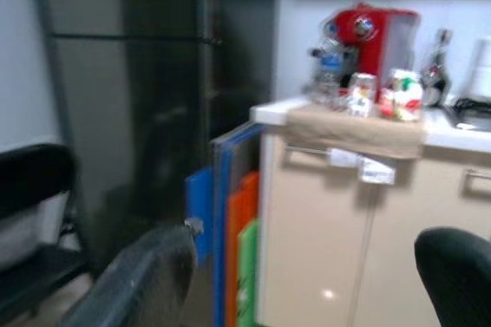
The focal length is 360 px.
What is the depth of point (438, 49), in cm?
110.0
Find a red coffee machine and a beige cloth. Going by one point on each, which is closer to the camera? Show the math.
Red coffee machine: at (380, 34), depth ≈ 101.9 cm
Beige cloth: at (318, 127), depth ≈ 84.7 cm
Depths: 84.7 < 101.9
Answer: beige cloth
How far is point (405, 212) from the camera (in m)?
0.857
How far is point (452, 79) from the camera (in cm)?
113.4
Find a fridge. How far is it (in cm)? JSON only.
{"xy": [180, 43], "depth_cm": 86.2}
